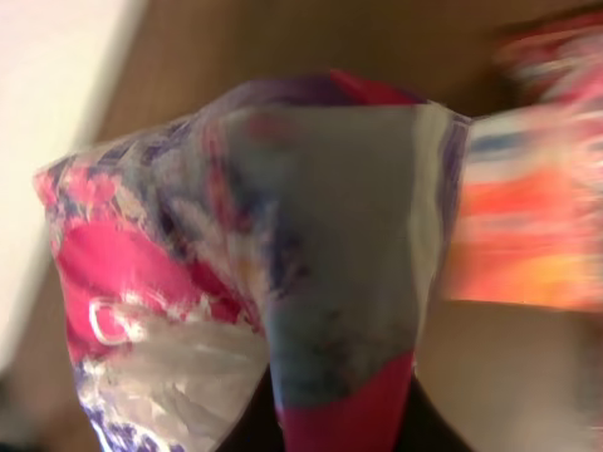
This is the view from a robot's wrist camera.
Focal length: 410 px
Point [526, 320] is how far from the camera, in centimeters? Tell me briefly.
From the lens, point [526, 320] is about 17.8 cm away.
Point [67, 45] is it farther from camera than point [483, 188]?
Yes.
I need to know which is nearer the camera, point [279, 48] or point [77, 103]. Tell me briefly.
Of point [279, 48] and point [77, 103], nearest the camera position is point [279, 48].
